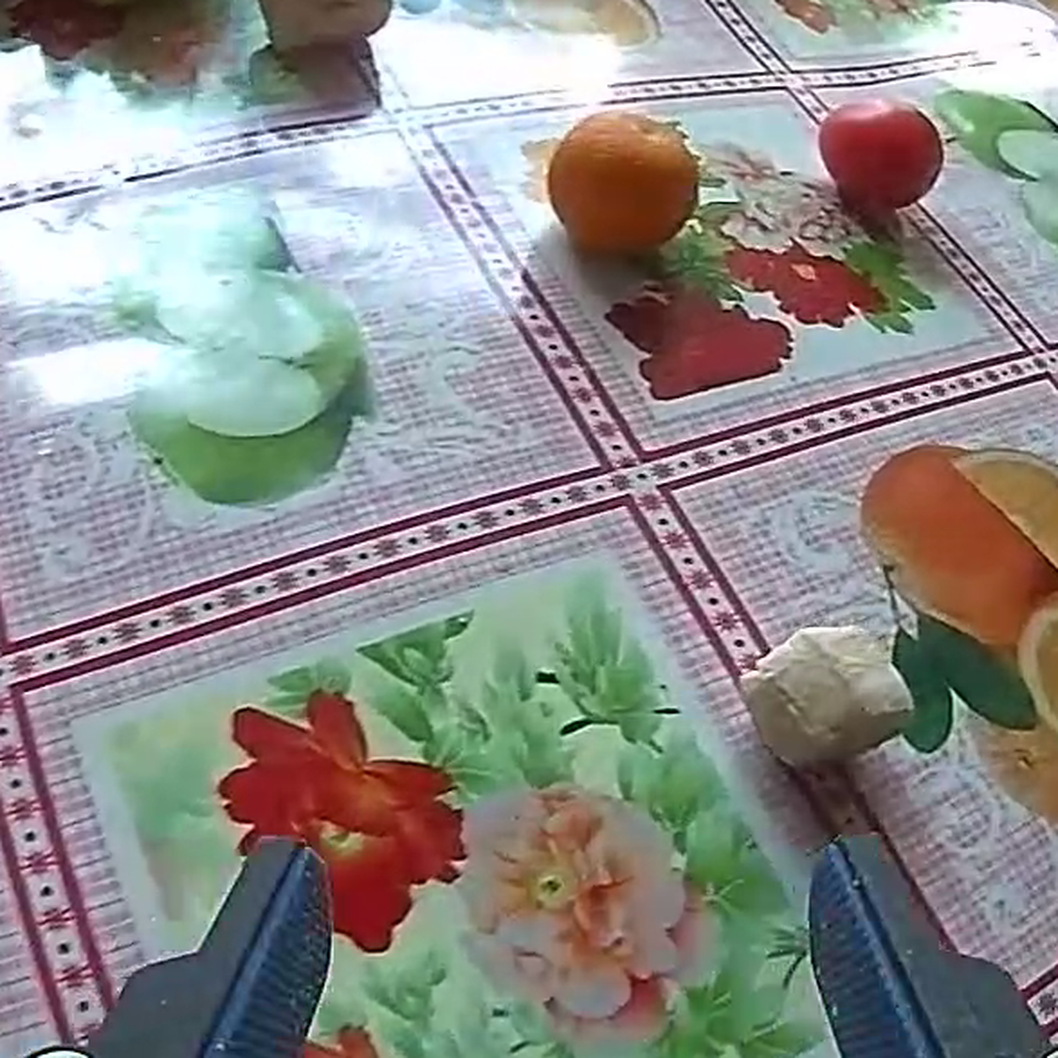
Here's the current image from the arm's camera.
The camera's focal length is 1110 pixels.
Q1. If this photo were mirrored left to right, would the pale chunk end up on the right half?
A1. No.

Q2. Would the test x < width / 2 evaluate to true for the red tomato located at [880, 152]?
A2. No.

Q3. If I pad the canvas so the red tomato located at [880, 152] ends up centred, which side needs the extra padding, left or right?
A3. Right.

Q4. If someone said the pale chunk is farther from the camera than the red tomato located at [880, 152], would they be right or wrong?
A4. Wrong.

